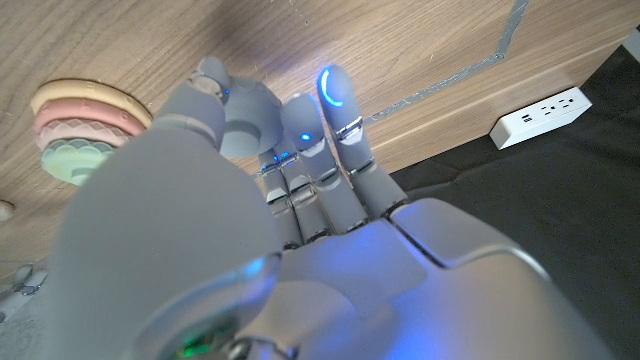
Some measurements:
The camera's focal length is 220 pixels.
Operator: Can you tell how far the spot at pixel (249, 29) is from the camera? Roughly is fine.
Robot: about 0.21 metres
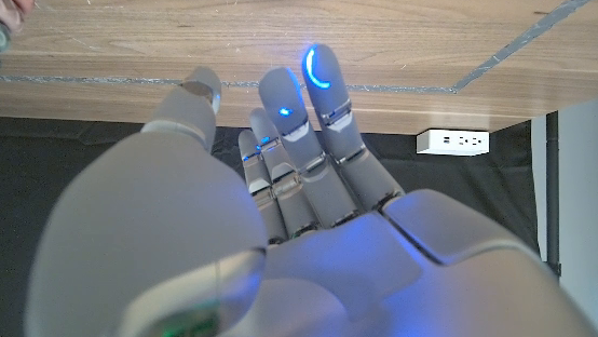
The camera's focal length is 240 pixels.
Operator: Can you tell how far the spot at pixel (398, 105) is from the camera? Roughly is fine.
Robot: about 0.44 metres
